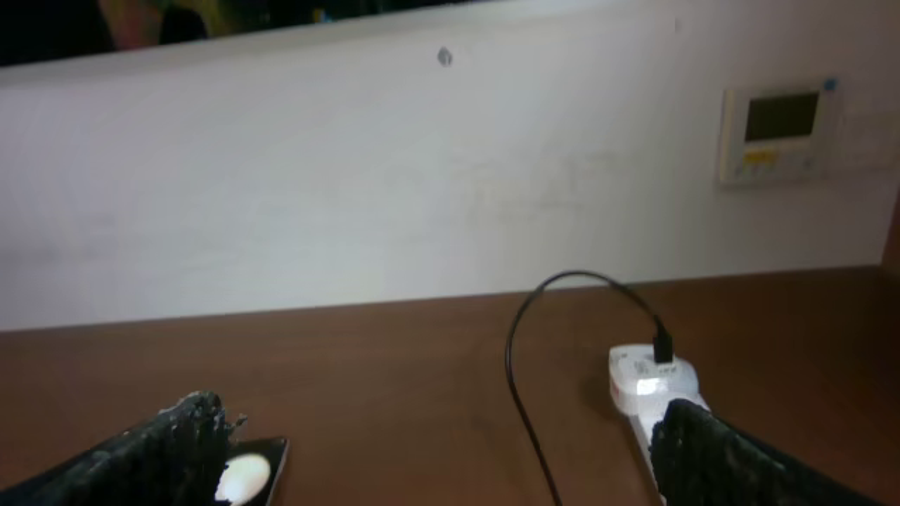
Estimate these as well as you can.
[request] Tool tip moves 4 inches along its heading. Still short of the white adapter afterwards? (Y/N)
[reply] Y
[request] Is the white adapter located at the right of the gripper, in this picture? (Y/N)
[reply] Y
